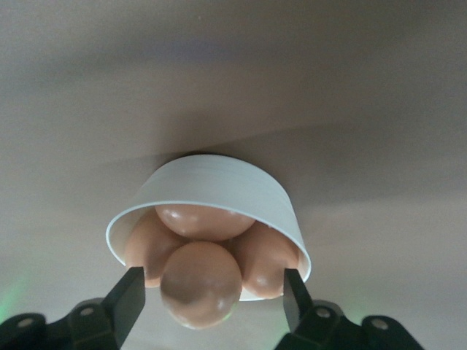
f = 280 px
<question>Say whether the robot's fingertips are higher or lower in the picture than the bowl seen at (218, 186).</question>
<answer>lower</answer>
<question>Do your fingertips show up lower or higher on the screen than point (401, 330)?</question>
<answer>higher</answer>
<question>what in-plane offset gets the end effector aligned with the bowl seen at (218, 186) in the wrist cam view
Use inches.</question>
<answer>0.1 to the right, 2.3 up</answer>
